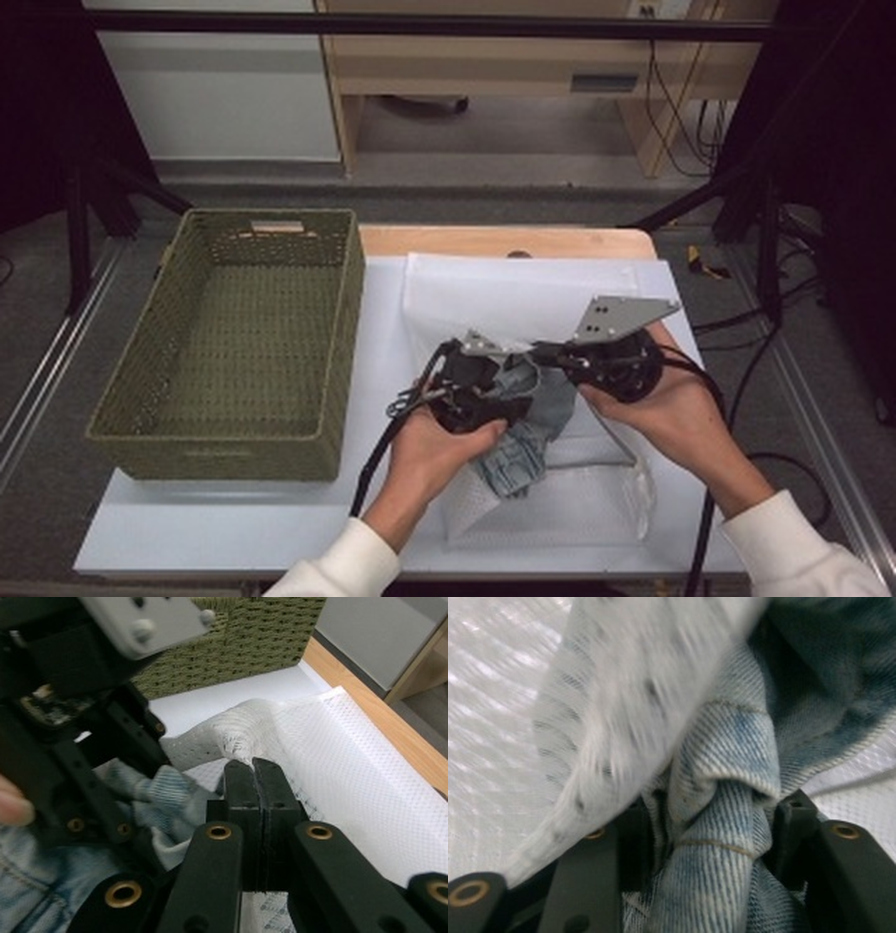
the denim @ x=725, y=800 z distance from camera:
6.5 centimetres
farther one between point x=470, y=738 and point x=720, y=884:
Point x=470, y=738
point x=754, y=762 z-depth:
6.4 centimetres
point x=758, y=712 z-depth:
6.8 centimetres
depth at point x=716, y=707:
6.7 centimetres
